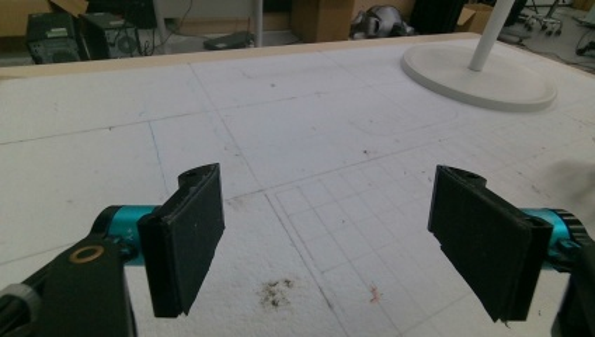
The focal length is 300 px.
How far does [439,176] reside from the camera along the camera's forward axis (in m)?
0.102

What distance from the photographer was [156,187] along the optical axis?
0.221 metres

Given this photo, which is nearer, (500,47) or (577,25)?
(500,47)

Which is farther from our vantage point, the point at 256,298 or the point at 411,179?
the point at 411,179

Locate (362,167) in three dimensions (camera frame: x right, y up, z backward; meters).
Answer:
(0.056, -0.001, -0.258)

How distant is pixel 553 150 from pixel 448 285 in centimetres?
23.0

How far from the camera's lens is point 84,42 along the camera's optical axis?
4.676 feet

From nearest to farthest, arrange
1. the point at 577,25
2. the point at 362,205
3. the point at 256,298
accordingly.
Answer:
the point at 256,298 < the point at 362,205 < the point at 577,25

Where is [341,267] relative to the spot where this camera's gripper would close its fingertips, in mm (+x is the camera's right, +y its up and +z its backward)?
(17, -54, -71)

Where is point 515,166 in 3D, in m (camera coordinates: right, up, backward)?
(0.203, 0.001, -0.279)

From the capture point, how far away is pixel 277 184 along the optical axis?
0.234 m

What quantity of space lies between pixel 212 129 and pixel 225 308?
0.170m

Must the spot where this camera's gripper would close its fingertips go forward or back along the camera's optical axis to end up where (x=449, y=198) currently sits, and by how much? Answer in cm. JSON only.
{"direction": "back", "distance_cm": 1.8}

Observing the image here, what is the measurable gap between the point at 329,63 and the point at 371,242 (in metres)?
0.310

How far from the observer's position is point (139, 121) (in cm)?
28.4

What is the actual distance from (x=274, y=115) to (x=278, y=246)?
15.9 cm

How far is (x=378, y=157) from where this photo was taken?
27.1 cm

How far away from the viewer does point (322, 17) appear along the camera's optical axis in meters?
2.180

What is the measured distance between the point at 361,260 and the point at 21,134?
293 mm

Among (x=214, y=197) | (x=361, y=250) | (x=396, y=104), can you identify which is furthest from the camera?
(x=396, y=104)

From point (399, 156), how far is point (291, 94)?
14.6 centimetres

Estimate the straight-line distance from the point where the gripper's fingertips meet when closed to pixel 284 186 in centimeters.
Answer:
12.3

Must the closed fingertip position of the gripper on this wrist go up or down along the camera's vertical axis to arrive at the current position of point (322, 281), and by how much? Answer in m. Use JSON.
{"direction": "down", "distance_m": 0.059}

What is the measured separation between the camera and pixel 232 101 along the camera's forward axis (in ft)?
1.073

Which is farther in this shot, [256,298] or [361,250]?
[361,250]

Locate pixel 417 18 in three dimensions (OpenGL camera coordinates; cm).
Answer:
(111.0, 135.6, -276.6)

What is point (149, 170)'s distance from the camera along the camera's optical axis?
0.234 metres
